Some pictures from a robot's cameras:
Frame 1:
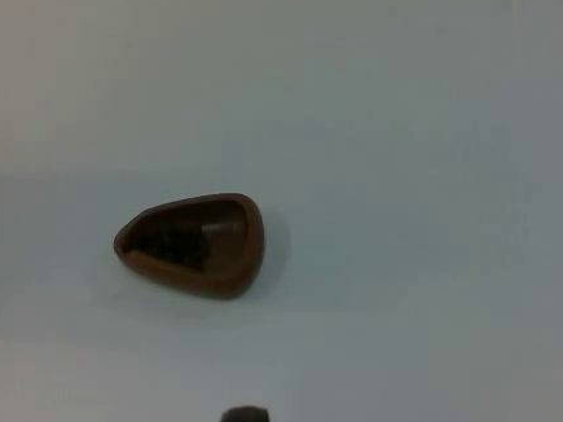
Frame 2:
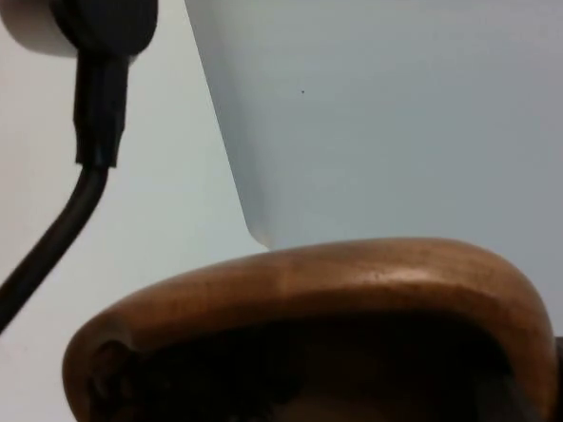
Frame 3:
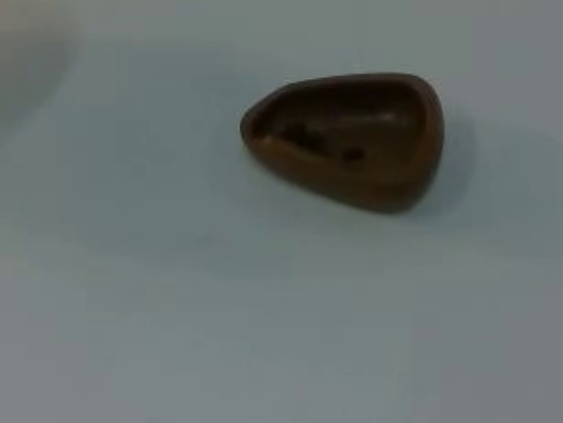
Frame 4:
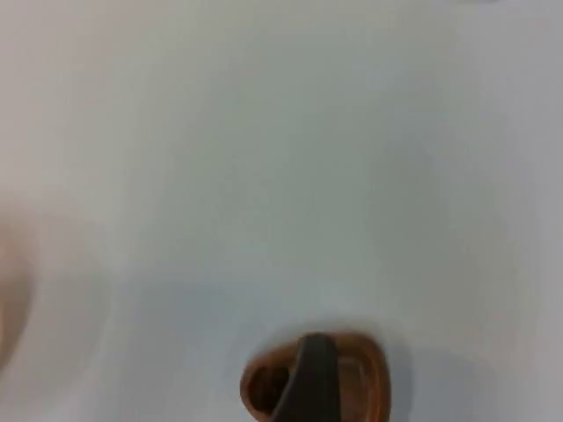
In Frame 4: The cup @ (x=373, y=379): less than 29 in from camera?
yes
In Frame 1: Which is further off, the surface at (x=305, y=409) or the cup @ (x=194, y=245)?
cup @ (x=194, y=245)
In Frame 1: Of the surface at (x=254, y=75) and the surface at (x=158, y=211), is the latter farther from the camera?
no
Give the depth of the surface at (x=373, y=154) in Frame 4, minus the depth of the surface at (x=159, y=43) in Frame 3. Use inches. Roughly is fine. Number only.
-8
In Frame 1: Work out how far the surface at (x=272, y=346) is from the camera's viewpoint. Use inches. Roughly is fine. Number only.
18
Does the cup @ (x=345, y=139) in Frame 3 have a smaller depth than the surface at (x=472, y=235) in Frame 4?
no
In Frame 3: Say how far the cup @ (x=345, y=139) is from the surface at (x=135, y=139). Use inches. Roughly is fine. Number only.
4
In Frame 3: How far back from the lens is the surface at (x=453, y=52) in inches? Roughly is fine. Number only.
23
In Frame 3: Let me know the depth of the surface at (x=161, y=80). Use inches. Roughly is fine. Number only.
23
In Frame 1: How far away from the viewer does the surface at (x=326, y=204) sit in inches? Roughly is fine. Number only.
21
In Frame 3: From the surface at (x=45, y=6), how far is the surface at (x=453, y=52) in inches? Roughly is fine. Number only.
9
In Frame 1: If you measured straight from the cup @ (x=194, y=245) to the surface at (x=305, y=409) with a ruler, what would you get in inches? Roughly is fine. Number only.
5
